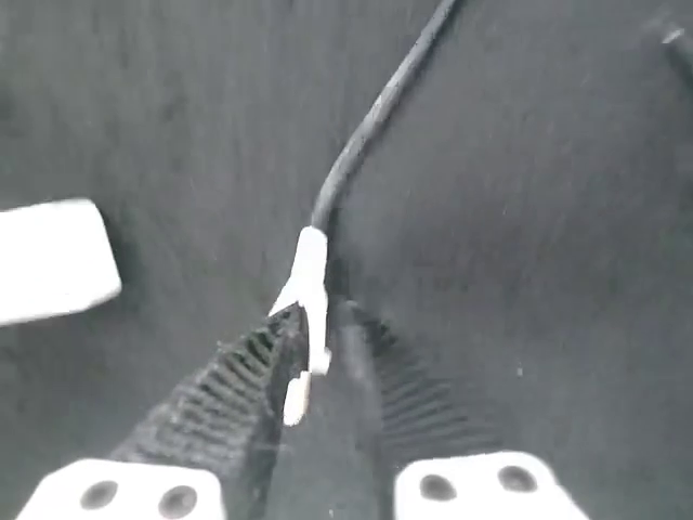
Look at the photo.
Question: What is the distance between pixel <496, 24> and the black table seen at <563, 217>, measured point to point?
(a) 6 cm (b) 9 cm
Answer: (a) 6 cm

Question: Depth of the white socket seen at <49, 261> from the viewer?
(a) 9 cm (b) 15 cm (c) 6 cm
Answer: (b) 15 cm

Question: For this image, determine the depth of the black table seen at <563, 217>.
(a) 70 cm (b) 33 cm (c) 15 cm (d) 152 cm
Answer: (c) 15 cm

